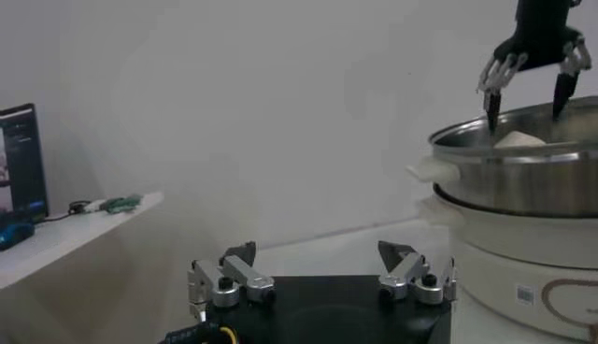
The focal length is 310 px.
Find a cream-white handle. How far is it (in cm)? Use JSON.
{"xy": [436, 171], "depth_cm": 38.0}
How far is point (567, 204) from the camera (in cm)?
28.9
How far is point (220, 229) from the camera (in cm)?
78.4
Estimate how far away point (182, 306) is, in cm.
84.7
